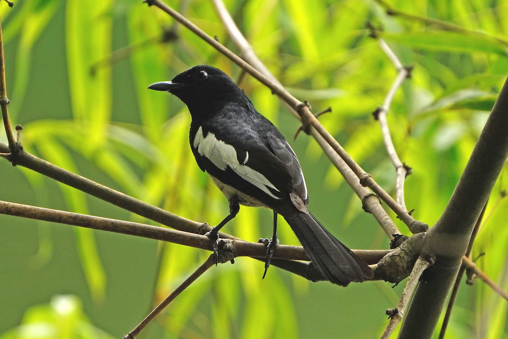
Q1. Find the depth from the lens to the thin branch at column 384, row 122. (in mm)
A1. 545 millimetres

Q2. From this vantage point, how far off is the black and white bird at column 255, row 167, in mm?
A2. 529 millimetres

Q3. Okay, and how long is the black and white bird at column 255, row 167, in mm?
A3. 185 millimetres

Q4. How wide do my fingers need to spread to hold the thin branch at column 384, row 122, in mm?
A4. 5 millimetres

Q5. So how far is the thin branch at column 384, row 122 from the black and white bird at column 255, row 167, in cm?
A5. 9.6 centimetres

